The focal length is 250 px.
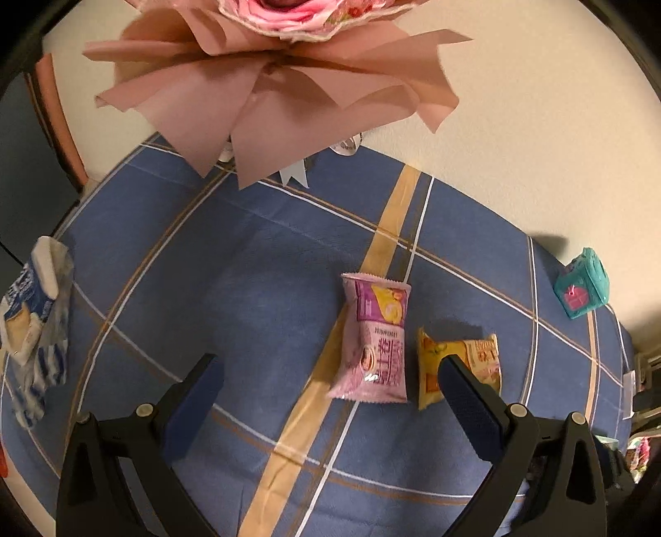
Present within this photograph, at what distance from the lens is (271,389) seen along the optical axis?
0.596ft

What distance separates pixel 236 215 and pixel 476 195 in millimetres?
336

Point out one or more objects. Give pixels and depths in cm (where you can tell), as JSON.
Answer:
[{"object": "bouquet", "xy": [272, 74], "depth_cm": 13.4}, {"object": "blue-and-white bag", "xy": [30, 326]}, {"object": "pink snack packet", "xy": [377, 345], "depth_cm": 17.6}, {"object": "yellow snack packet", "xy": [483, 357], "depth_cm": 18.3}, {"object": "blue checked tablecloth", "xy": [231, 298], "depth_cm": 20.9}]

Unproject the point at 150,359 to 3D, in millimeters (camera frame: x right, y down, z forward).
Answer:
(-153, 65, 172)

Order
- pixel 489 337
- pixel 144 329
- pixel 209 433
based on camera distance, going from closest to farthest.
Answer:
1. pixel 209 433
2. pixel 144 329
3. pixel 489 337

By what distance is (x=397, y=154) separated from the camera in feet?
1.079

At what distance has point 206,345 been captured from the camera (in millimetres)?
187

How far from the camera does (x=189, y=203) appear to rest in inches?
9.72

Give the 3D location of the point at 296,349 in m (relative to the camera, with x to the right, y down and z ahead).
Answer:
(-0.026, 0.053, 0.199)

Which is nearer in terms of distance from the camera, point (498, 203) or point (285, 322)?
point (285, 322)

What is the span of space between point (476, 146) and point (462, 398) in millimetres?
331

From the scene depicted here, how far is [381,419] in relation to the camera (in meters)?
0.183

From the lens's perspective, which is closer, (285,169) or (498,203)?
(285,169)

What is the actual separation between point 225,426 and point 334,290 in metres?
0.149

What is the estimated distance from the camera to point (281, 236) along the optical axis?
244 millimetres

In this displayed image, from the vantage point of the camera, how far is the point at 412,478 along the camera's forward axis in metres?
0.161

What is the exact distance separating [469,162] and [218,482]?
459 millimetres

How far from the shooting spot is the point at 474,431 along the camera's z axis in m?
0.069
